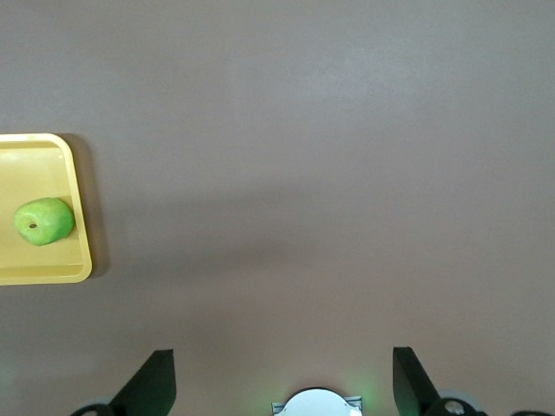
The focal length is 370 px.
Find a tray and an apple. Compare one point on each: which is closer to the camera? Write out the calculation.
Tray: at (48, 269), depth ≈ 67.7 cm
Apple: at (43, 222), depth ≈ 59.3 cm
Compare the depths: 59.3 < 67.7
Answer: apple
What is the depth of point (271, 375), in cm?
75.0
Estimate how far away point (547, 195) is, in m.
0.662
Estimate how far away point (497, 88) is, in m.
0.615
